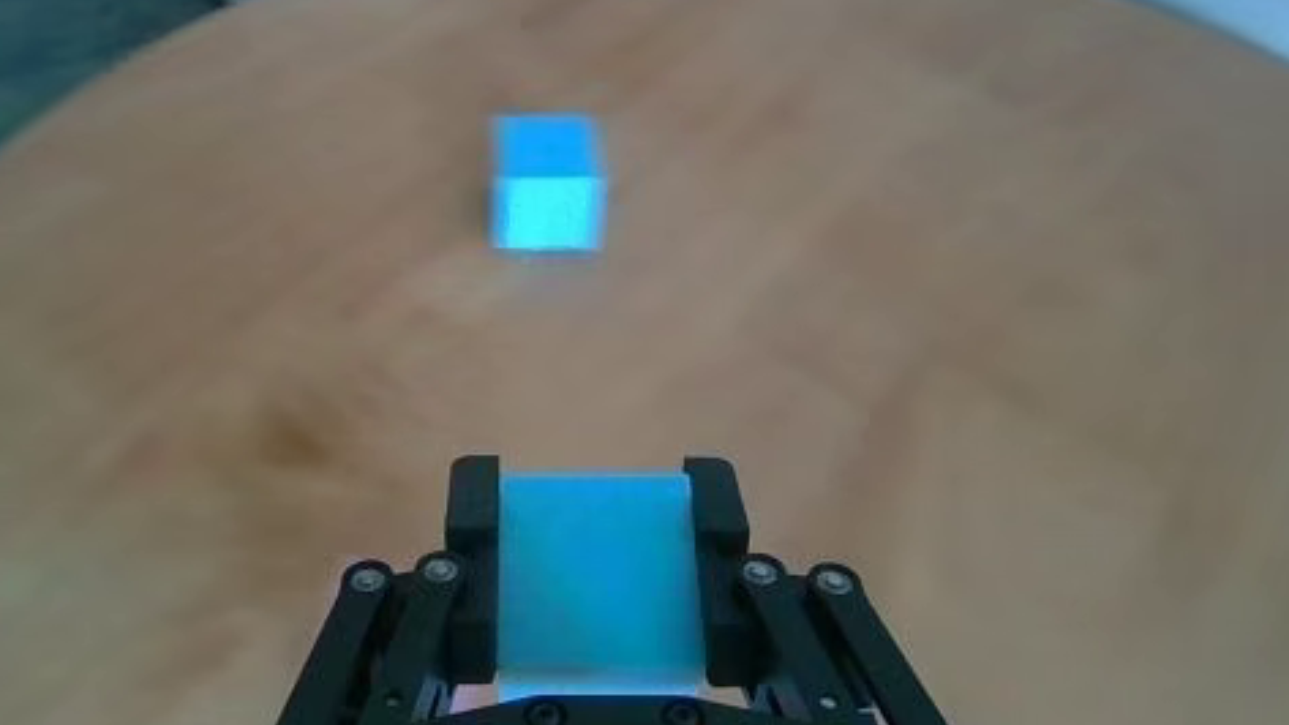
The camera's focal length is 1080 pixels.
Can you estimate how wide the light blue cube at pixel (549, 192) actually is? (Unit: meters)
~0.033 m
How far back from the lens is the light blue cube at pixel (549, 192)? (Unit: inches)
~12.7 in
